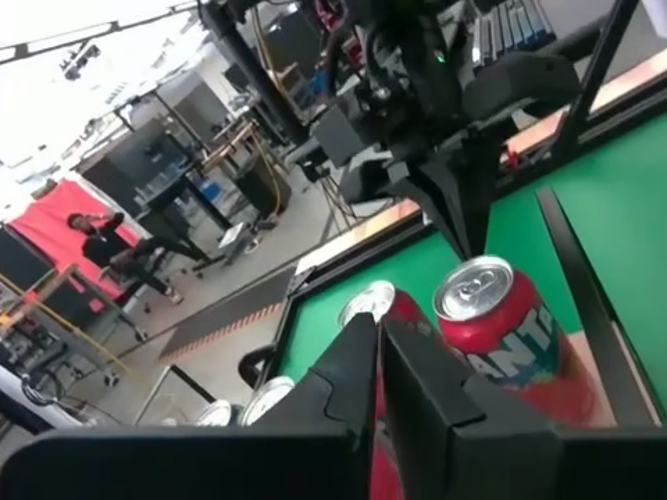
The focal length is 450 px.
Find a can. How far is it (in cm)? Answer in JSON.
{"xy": [500, 328], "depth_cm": 27.9}
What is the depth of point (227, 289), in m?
3.975
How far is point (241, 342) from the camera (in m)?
2.979
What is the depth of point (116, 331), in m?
4.631
